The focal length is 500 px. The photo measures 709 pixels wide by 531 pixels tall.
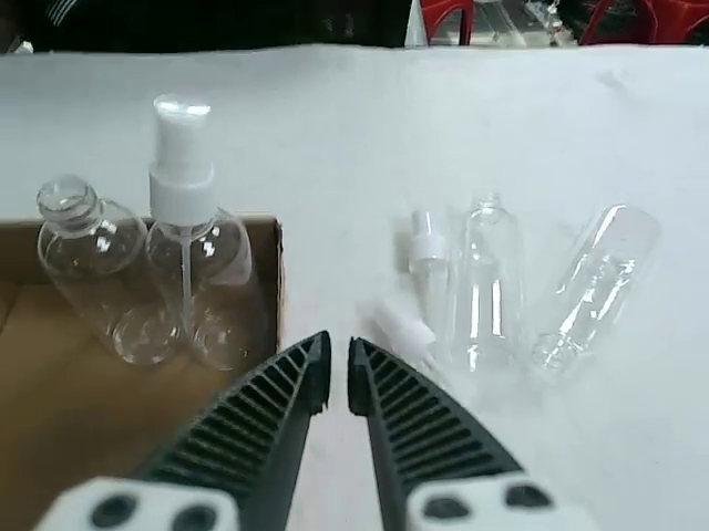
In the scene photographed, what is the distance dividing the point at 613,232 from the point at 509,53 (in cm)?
22.3

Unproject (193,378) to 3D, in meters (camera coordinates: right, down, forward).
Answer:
(-0.090, 0.060, 0.264)

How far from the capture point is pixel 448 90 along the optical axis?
43.6cm

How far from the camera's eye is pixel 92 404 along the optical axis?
0.831ft

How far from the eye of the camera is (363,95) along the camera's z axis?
42.6 centimetres

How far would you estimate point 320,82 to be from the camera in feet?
1.425

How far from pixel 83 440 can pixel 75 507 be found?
0.668 ft

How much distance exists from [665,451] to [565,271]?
115 mm

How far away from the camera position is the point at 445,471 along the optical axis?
8.4 cm

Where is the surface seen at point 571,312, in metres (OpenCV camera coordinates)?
(0.124, 0.028, 0.300)

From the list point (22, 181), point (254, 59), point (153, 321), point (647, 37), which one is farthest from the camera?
point (647, 37)

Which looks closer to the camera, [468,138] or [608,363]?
[608,363]

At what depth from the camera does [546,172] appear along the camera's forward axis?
1.235ft

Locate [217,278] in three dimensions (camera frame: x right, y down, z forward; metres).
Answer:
(-0.061, 0.005, 0.210)

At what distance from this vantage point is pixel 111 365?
267 mm

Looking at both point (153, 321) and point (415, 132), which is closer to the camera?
point (153, 321)

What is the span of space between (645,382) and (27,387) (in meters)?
0.328

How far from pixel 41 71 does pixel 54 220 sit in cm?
31.9

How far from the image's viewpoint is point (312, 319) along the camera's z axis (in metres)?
0.289

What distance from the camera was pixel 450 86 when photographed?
43.9 centimetres

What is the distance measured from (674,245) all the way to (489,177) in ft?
0.430

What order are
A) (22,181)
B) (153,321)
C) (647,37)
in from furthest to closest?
(647,37), (22,181), (153,321)

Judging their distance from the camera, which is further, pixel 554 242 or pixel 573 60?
pixel 573 60
